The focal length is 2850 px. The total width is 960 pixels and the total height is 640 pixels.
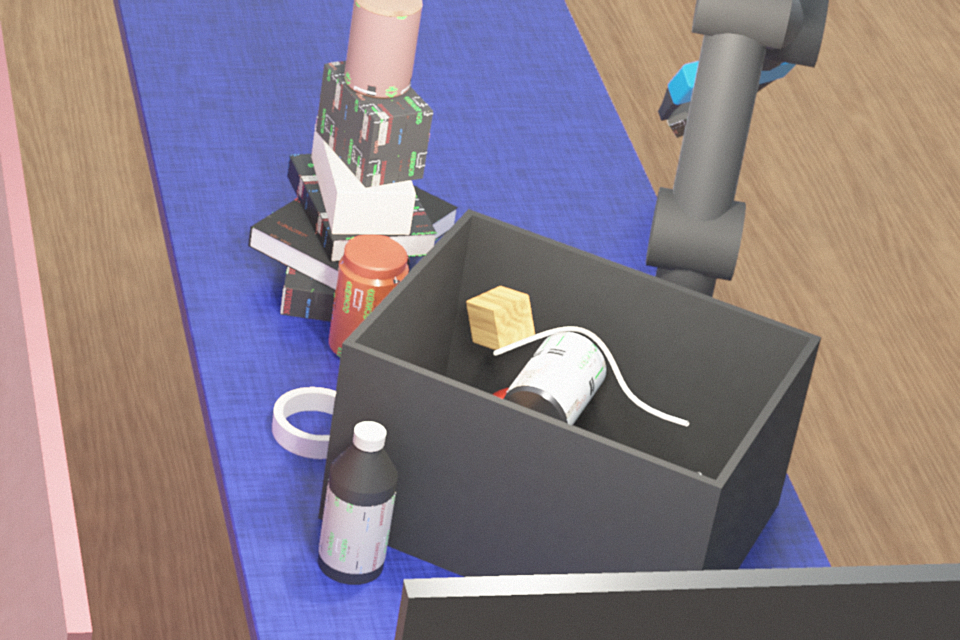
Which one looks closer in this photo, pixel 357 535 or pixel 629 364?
pixel 357 535

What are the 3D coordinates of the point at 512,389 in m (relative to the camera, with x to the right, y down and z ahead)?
(0.033, 0.071, 2.905)

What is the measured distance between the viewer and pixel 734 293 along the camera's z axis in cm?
495.7

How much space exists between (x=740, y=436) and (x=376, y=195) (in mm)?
491

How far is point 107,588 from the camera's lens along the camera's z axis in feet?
13.405

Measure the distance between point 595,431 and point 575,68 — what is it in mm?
814

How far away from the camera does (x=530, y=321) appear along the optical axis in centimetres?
295.6

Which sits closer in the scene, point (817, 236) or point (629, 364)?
point (629, 364)

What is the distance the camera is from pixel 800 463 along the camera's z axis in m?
4.573

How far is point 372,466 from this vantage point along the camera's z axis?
2.758m

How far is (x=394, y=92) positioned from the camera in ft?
10.276

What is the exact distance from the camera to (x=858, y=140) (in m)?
5.462

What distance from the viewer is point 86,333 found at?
4.590 m

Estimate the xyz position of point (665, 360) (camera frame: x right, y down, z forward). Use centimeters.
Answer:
(19.5, 4.3, 299.1)

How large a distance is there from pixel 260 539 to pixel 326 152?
0.534 m

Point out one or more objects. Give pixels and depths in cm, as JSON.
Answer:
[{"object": "bottle", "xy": [358, 509], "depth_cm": 277.0}]

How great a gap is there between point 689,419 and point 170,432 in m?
1.560

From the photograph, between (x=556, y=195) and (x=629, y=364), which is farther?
(x=556, y=195)
